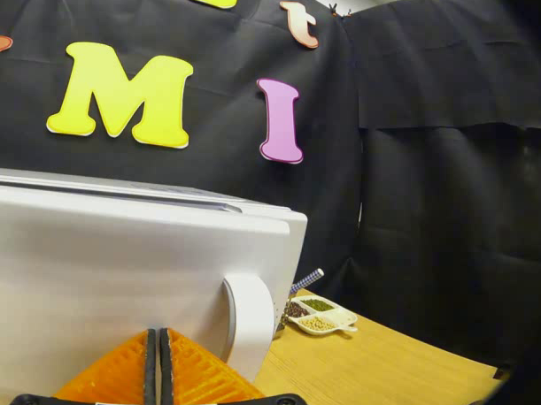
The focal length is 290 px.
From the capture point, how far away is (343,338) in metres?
0.458

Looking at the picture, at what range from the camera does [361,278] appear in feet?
3.250

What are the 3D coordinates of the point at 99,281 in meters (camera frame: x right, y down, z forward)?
(-0.076, 0.043, 0.108)

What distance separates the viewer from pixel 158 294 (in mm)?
126

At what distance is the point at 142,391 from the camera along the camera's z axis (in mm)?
72

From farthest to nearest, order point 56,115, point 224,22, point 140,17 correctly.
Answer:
1. point 224,22
2. point 140,17
3. point 56,115

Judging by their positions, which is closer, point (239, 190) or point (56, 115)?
point (56, 115)

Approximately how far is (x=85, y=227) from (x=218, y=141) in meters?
0.651

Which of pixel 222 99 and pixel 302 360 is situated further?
pixel 222 99

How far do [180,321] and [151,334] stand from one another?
0.019 m

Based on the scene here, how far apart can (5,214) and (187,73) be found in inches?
28.37

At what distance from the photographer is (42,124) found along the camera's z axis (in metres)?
0.444

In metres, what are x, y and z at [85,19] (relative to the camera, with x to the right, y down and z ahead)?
(-0.408, -0.555, 0.467)

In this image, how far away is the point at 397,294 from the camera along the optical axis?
90.0cm

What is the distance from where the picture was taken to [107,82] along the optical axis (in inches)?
21.10

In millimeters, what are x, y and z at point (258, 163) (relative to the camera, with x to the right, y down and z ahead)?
(-32, -124, 792)

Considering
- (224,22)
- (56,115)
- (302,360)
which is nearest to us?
(302,360)

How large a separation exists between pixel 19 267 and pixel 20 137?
0.562 m

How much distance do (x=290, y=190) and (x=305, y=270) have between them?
296 millimetres

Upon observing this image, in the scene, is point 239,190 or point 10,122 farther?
point 239,190

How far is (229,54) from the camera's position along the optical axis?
75.7 cm

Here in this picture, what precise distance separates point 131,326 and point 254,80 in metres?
0.846

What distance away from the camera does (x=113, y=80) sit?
545 mm
